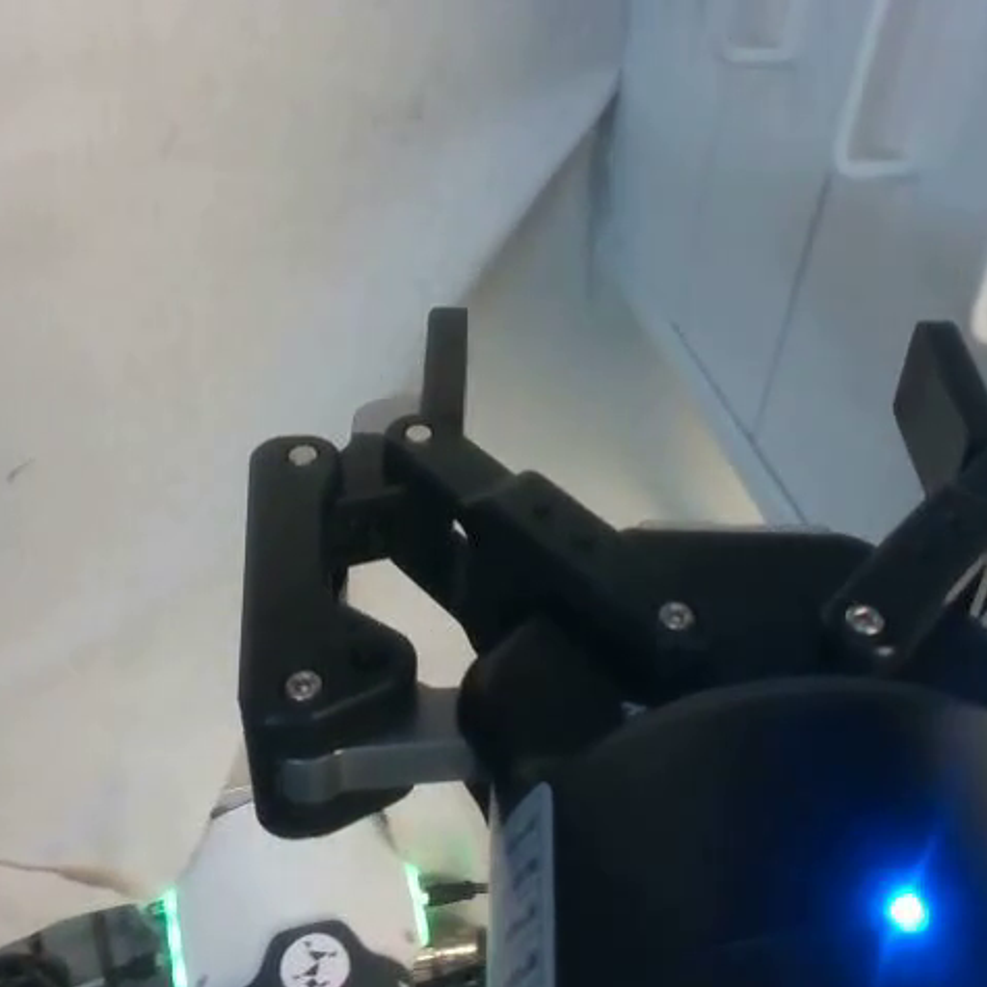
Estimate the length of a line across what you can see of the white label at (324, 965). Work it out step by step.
Actual size ≈ 3.8 cm
Opposite edges: (281, 965), (350, 965)
Size in the image = 350 − 281 = 69 px
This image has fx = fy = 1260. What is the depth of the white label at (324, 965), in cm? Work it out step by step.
Distance = focal length × actual size ÷ size in the image = 1260 × 3.8 ÷ 69 = 69.4 cm
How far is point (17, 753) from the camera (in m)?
0.707
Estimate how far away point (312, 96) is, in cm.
50.9
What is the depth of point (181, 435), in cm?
59.6
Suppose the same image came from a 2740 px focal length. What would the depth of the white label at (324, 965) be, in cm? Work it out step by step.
Distance = focal length × actual size ÷ size in the image = 2740 × 3.8 ÷ 69 = 150.9 cm
